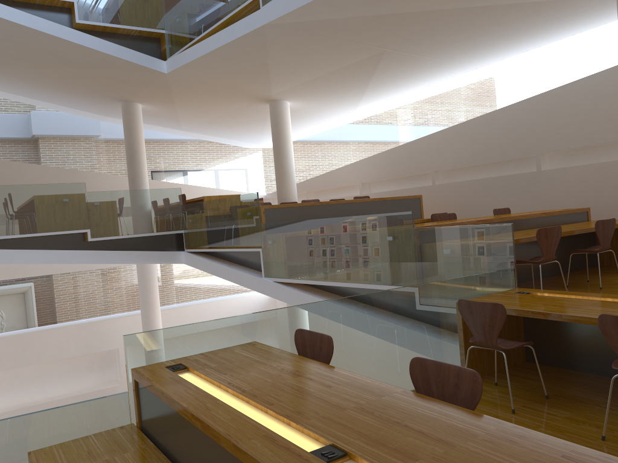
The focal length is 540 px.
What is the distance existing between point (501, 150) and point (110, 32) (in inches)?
274

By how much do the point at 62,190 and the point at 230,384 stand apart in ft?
23.6

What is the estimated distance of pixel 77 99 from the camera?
12.1 metres

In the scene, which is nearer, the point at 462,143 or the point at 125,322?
the point at 462,143

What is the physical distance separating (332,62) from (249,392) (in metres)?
7.21

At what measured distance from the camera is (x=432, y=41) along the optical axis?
7757mm

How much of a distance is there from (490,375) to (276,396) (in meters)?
2.50

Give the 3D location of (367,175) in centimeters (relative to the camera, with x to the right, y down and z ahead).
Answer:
(127, -122, 1170)

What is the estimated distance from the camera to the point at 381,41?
7713 millimetres

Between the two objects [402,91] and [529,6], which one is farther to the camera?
[402,91]

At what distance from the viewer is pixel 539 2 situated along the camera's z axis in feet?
21.4

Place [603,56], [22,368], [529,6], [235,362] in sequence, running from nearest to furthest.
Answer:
[235,362] < [529,6] < [603,56] < [22,368]

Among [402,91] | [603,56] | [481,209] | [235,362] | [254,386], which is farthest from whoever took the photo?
[402,91]

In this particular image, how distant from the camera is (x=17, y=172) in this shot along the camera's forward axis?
12159 millimetres

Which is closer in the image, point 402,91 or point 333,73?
point 333,73

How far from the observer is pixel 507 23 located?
7.14 m

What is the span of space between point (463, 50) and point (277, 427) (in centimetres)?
751

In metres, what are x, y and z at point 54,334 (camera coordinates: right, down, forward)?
(-5.94, 2.40, 12.49)

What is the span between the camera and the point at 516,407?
3.46 meters

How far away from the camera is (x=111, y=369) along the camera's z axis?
13.6 meters

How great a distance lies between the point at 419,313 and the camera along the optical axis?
3991 mm

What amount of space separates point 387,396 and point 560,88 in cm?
721

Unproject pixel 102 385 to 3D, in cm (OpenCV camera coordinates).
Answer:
(-515, 384, 1334)
